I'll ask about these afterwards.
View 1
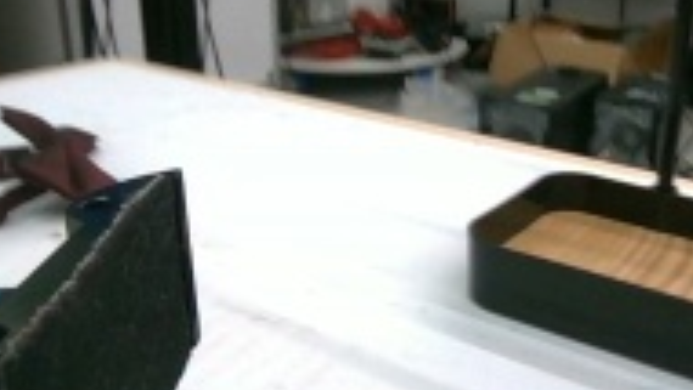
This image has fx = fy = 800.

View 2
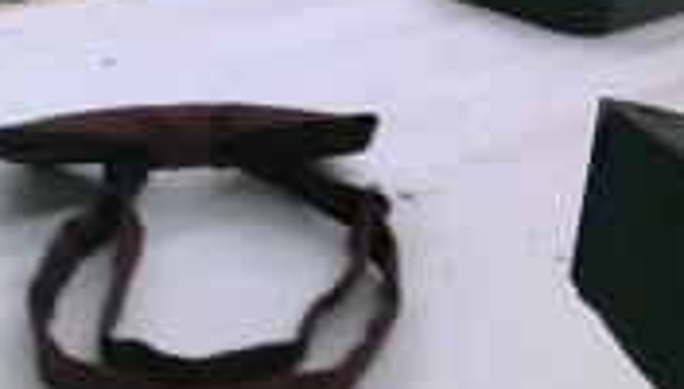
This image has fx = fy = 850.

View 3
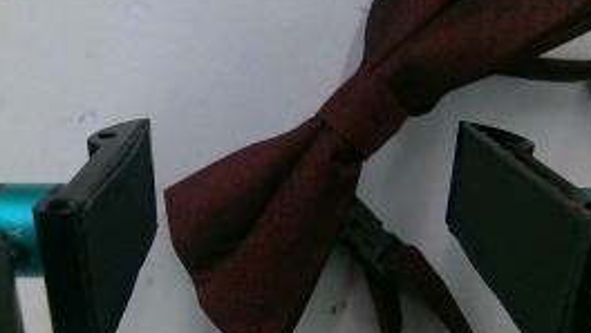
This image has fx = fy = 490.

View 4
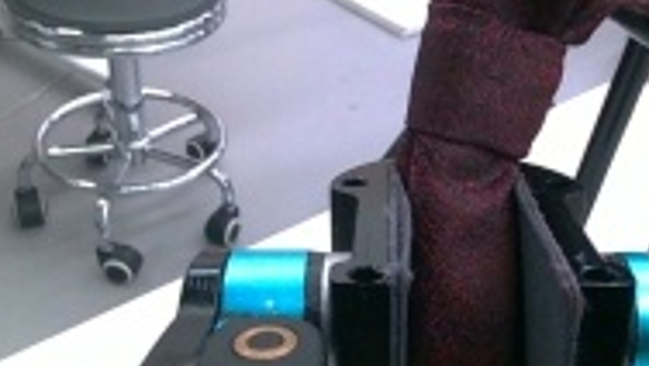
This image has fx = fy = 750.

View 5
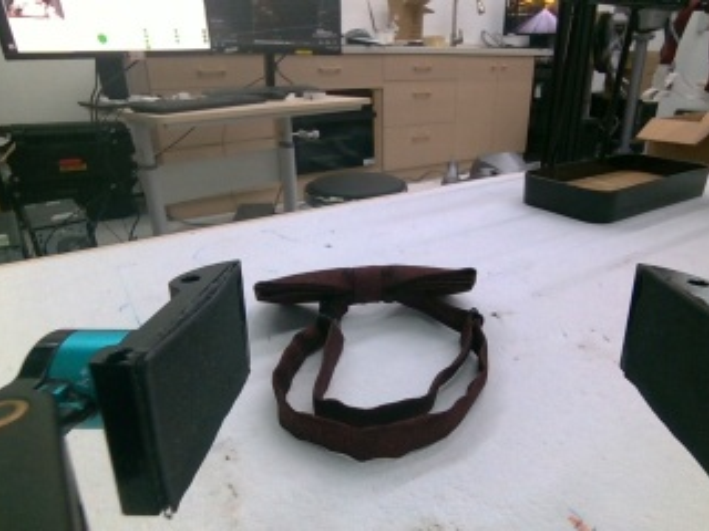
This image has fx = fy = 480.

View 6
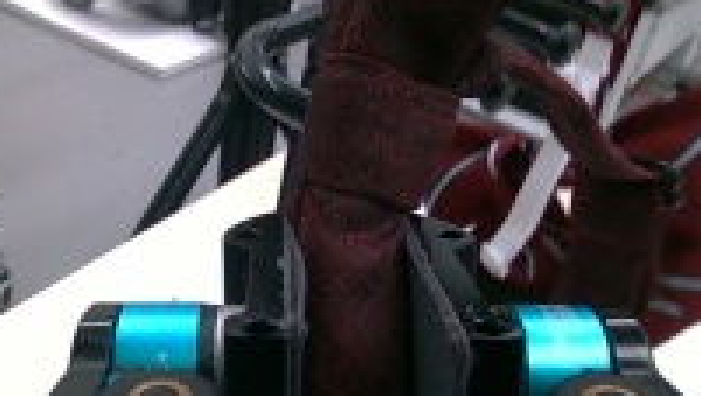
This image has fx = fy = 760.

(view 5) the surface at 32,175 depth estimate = 2301 millimeters.
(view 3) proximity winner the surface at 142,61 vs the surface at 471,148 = The surface at 471,148.
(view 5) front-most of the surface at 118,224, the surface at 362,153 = The surface at 118,224.
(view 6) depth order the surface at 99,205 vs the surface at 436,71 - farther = The surface at 99,205.
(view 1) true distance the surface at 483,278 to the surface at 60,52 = 2075 millimeters.
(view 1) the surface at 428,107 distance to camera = 2720 millimeters.
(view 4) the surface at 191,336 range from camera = 81 millimeters.
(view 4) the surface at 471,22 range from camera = 80 millimeters.
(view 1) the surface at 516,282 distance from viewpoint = 306 millimeters.
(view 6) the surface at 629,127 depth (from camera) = 334 millimeters.
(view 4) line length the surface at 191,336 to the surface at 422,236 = 28 millimeters.
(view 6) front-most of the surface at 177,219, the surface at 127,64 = The surface at 177,219.
